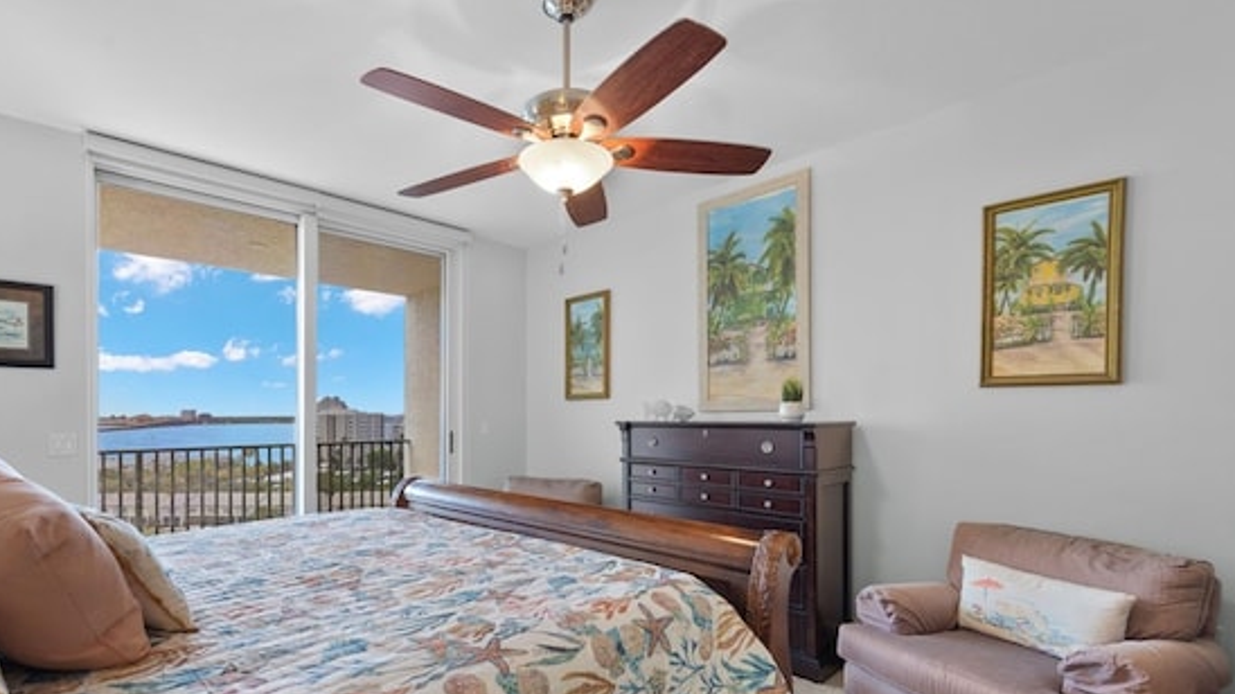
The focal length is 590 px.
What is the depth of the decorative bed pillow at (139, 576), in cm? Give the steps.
Opposite edges: (82, 508), (195, 630)
Real span ~ 34.0 cm
Span in the image = sqrt((195 - 82)**2 + (630 - 508)**2) = 166 px
Depth = focal length * real span / span in the image = 590 * 34.0 / 166 = 120.8 cm
